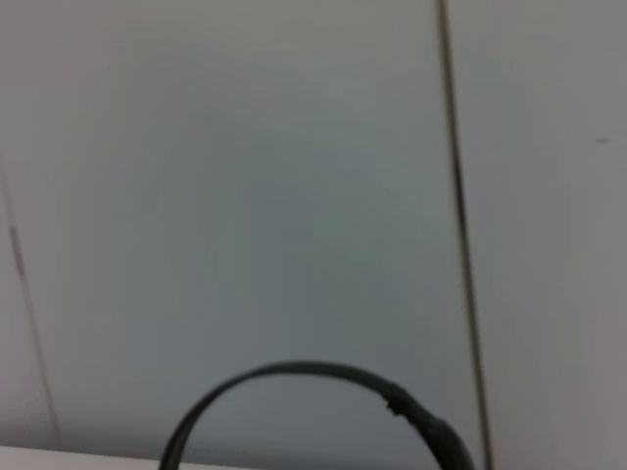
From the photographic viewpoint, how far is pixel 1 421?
1.924 feet

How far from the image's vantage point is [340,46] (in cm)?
37.7

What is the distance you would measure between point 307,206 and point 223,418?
19.7 centimetres

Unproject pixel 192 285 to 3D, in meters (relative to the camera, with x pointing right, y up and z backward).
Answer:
(-0.100, -0.039, -0.467)

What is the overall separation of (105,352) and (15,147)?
0.193m

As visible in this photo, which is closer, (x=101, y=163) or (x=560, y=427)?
(x=560, y=427)

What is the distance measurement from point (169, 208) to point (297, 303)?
12.6cm

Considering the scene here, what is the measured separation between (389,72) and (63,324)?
0.367m

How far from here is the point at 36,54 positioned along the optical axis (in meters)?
0.487

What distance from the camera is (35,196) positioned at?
0.517m

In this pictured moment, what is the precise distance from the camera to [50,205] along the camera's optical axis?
1.680ft

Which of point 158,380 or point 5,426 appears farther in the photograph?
point 5,426

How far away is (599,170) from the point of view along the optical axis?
32.8cm

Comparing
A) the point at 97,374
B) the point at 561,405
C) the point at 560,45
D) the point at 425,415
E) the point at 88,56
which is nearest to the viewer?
the point at 560,45

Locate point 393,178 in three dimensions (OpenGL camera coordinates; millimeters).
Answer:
(47, 37, -380)

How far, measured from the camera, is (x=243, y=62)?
40.9 cm

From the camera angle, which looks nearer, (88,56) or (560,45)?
(560,45)

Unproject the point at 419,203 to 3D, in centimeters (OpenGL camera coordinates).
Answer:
(6.3, 2.1, -37.6)

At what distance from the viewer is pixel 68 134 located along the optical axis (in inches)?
19.25

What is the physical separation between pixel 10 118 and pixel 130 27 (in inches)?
5.97

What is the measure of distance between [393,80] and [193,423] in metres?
0.322

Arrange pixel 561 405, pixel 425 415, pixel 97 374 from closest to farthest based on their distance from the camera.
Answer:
pixel 561 405, pixel 425 415, pixel 97 374

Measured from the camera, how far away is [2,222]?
537 mm
